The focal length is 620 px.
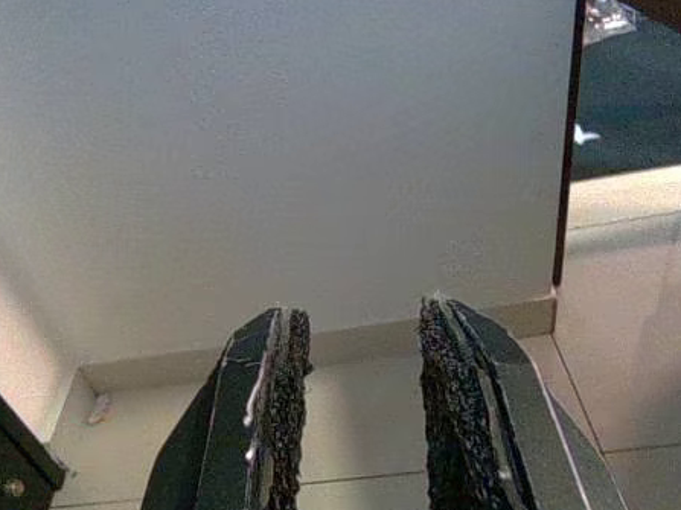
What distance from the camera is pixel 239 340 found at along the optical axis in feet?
0.310

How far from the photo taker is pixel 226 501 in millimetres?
67

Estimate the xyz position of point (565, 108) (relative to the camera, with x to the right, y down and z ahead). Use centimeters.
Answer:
(32.3, -21.0, 92.2)

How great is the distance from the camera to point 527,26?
842 mm

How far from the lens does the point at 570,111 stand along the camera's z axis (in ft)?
3.045

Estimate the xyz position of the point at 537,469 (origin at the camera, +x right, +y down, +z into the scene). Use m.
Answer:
(0.021, 0.023, 0.069)

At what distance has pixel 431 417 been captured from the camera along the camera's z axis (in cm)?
8.8

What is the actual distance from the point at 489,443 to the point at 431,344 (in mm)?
22

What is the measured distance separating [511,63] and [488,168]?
0.163 m

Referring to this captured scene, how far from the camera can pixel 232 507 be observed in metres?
0.067

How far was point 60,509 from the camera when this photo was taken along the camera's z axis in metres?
1.028

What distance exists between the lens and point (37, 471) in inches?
39.37

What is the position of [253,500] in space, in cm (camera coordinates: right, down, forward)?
(-1.0, 2.8, 7.0)

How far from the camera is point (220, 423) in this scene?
7.6cm
